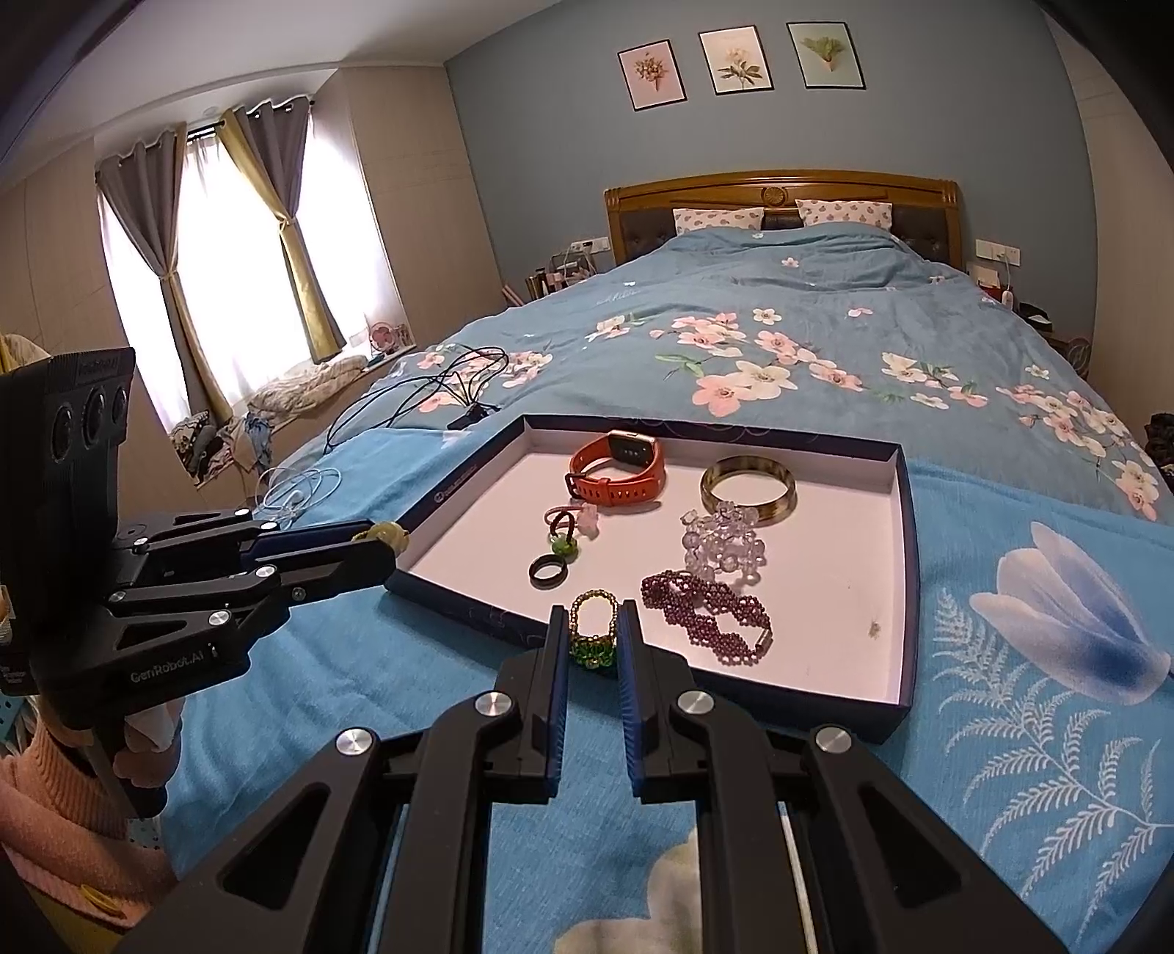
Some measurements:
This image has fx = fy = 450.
Question: width of the orange watch? Measure in cm. Round it.
Answer: 7 cm

Question: Of the orange watch and the box, which has the smaller depth?
Answer: The box

